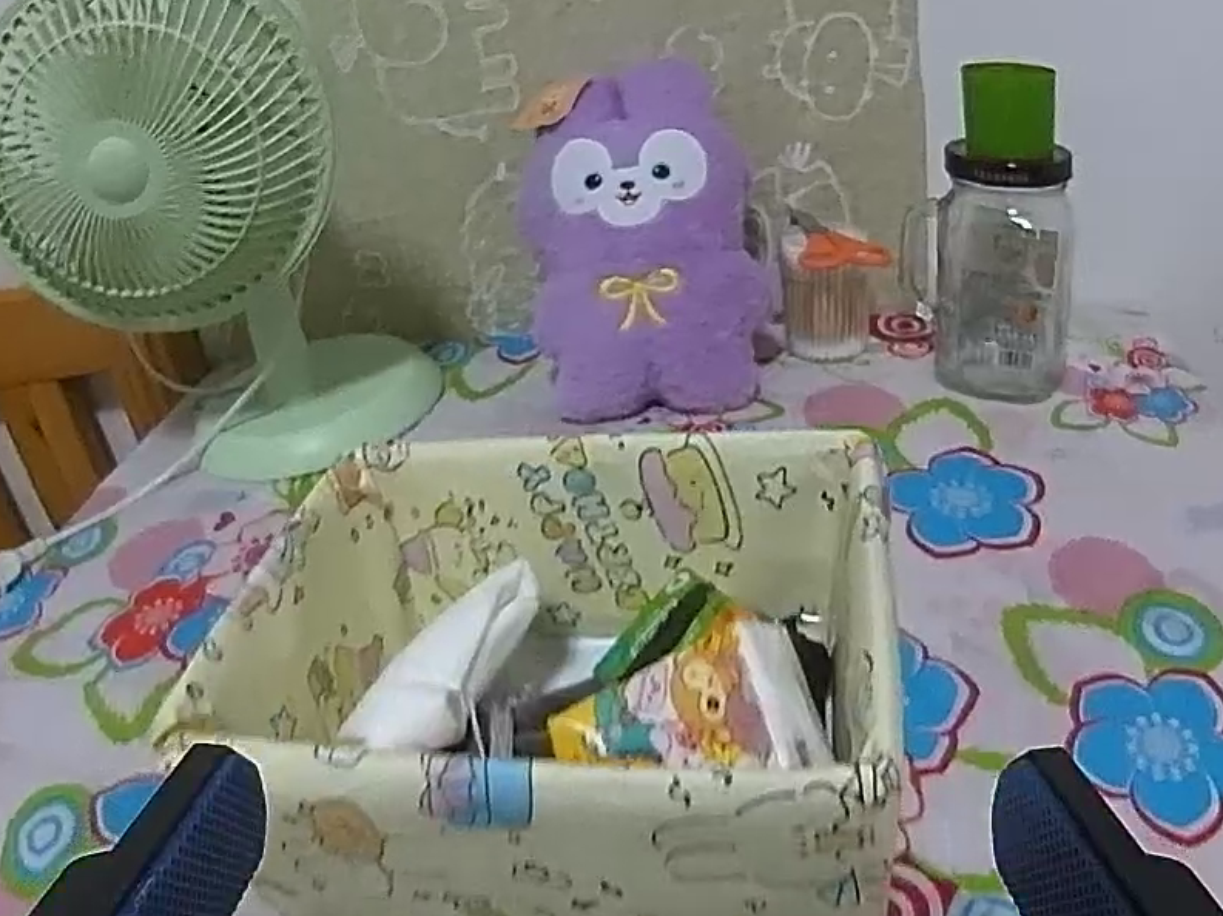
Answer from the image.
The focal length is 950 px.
(1) Horizontal direction for moving the green fan to the purple plush toy? (left/right)
Solution: right
(2) From what you can see, is the purple plush toy too wide to fit between fingers opened to 2 in?
Solution: yes
(3) Which way in the image, up or down, should the robot move the purple plush toy to put it at the green fan?
Solution: up
